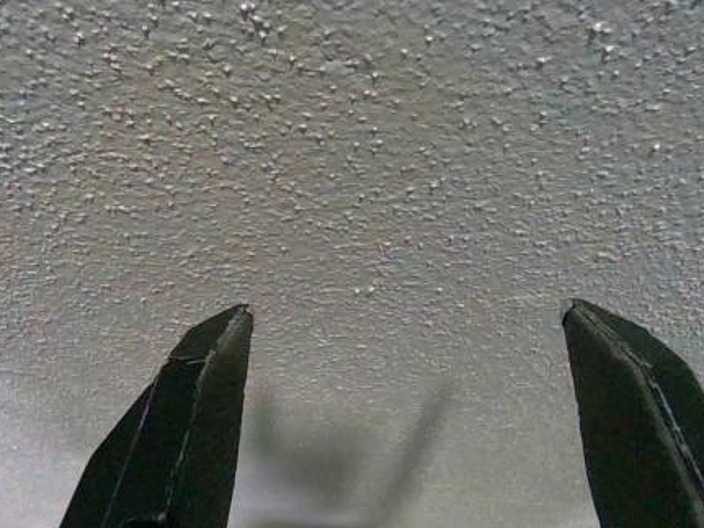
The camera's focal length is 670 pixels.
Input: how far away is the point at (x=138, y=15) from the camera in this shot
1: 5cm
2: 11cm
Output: 2
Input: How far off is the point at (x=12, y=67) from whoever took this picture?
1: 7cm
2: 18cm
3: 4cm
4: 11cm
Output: 4
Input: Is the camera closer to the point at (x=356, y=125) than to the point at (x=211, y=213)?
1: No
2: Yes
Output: 2
